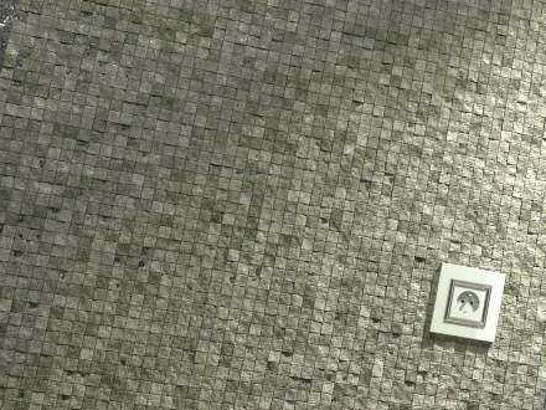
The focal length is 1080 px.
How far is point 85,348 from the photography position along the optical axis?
2.00 m

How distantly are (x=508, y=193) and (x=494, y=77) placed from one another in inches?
8.8

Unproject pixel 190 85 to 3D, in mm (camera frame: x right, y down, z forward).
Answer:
(-142, -215, 2039)

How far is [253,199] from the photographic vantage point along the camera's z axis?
202cm

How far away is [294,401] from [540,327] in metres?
0.47

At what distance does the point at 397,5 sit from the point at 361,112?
0.22 metres

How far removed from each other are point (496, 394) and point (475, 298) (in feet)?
0.59

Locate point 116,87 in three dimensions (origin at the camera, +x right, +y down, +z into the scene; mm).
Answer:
(-266, -208, 2040)

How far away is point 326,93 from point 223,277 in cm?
38

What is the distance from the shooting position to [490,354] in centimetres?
200

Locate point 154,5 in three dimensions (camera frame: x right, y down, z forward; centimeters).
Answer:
(-20, -36, 205)

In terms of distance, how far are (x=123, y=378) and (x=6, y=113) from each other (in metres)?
0.50

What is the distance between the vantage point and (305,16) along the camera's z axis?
6.73ft

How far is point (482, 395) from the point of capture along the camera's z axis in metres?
1.99

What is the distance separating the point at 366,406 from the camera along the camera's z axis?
78.4 inches

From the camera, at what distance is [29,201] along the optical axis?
2.02m

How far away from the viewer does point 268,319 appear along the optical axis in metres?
2.01

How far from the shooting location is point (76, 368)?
6.56ft
